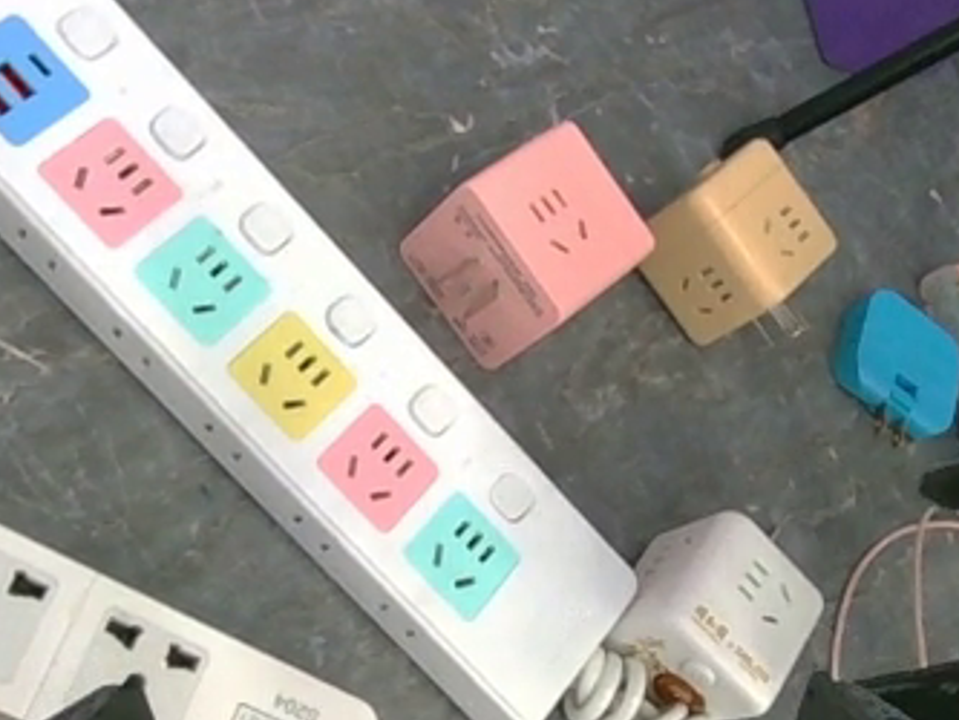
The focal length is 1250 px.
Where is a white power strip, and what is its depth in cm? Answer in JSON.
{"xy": [27, 87], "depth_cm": 38.9}
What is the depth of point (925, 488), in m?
0.445
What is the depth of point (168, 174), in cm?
40.6
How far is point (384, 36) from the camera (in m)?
0.499
